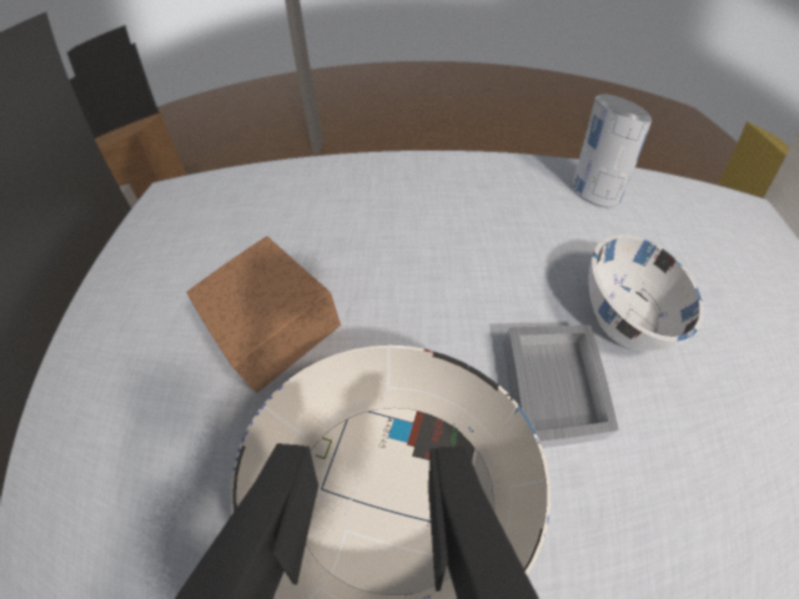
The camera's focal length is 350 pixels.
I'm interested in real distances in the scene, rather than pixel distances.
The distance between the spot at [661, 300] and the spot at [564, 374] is 134 mm.
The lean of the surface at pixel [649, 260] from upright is 18°.
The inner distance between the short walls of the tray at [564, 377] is 68 mm.
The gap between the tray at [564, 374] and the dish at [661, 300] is 11 mm.
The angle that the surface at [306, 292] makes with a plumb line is 90°.
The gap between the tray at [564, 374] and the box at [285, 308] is 123 mm.
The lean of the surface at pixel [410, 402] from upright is 18°.
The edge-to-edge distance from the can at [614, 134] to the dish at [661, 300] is 102 mm.
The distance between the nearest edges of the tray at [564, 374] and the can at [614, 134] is 195 mm.
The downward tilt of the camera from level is 52°.
